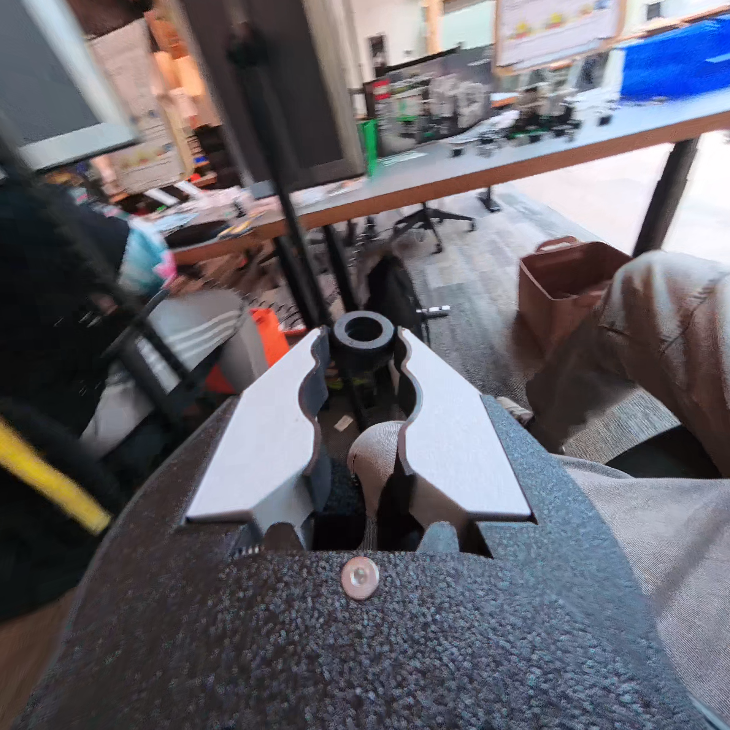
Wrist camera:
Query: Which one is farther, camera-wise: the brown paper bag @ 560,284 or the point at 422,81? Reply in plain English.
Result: Out of the brown paper bag @ 560,284 and the point at 422,81, the one further from the camera is the brown paper bag @ 560,284.
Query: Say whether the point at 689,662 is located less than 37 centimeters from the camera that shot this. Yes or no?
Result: yes
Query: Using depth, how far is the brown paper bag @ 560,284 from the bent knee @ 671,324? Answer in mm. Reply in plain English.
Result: The bent knee @ 671,324 lies at a distance from the brown paper bag @ 560,284 of about 1129 millimeters.
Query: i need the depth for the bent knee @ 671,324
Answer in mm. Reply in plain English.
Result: Relative to the camera, the bent knee @ 671,324 sits at a depth of 352 millimeters.
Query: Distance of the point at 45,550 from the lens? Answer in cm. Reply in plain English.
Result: The estimated depth of the point at 45,550 from the camera is 52.5 centimeters.
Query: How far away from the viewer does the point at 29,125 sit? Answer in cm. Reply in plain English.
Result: Looking through the camera, the point at 29,125 is about 34.4 centimeters away.
